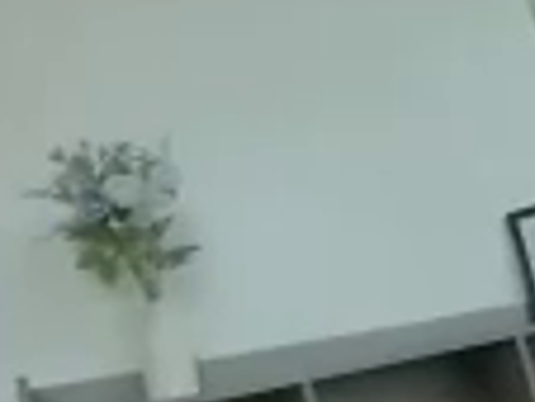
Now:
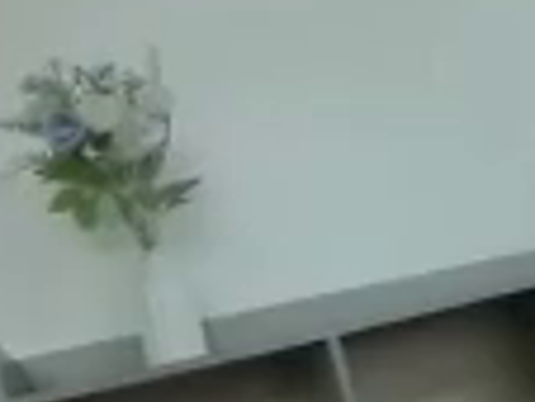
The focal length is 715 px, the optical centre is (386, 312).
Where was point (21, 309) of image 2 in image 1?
[40, 346]
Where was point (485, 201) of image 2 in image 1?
[438, 266]
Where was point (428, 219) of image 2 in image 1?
[390, 281]
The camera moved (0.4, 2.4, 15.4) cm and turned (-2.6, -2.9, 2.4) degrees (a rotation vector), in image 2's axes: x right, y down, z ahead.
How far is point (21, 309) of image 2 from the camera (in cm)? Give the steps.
Match in image 1: (40, 346)
Lens distortion: too large to triangulate
Depth ~ 76.2 cm
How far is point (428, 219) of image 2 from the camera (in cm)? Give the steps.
Match in image 1: (390, 281)
Lens distortion: small
With the camera's turn undone = (390, 281) rotated by (2.6, 2.9, -2.4) degrees = (424, 247)
Parallax in y = 247 - 219 = 28 px
Pixels from centre = 247 - 312 = -65 px
Depth = (focal length * move down - pixels from centre * move ahead) / parallax = (715 * 2.4 - (-65) * 15.4) / 28 = (1716 - (-1001)) / 28 = 2717 / 28 = 97.0 cm
